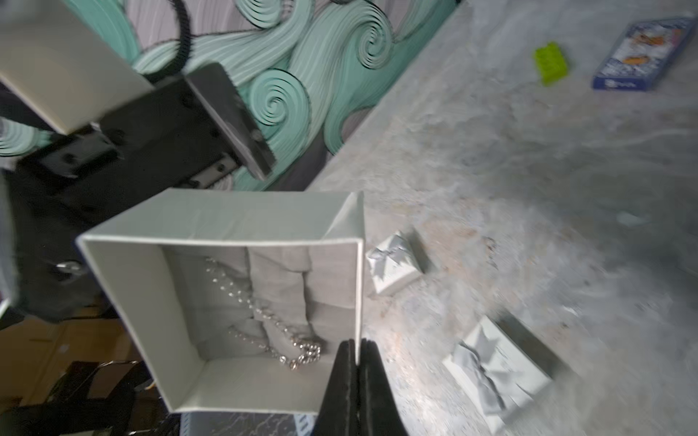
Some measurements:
Is pixel x=332, y=419 or pixel x=490, y=122 the nearer one?
pixel x=332, y=419

Is pixel x=384, y=58 farther from the camera than pixel x=227, y=219, or is it the other way around?
pixel x=384, y=58

Estimate how far from the lens pixel x=530, y=14 is. Give it in cm. Just the number.
48.4

Say the depth of pixel x=593, y=173. Give it in cm. Just the number.
30.6

In this image, is pixel x=133, y=20 over 30 cm away from the camera? True or false?
True.

